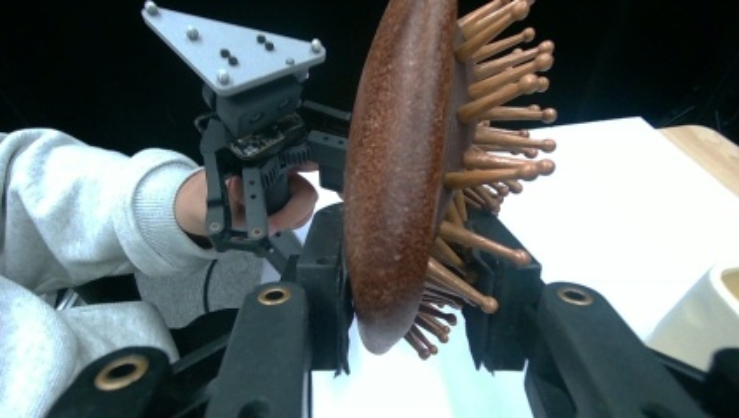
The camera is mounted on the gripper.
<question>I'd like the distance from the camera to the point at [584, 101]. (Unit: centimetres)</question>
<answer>113.1 centimeters.</answer>
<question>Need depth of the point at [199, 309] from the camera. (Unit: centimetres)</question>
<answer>113.3 centimeters.</answer>
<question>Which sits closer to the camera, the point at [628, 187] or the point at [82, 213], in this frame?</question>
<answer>The point at [82, 213].</answer>
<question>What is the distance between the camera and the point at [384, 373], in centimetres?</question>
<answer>28.8 centimeters.</answer>
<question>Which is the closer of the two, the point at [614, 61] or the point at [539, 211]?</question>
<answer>The point at [539, 211].</answer>
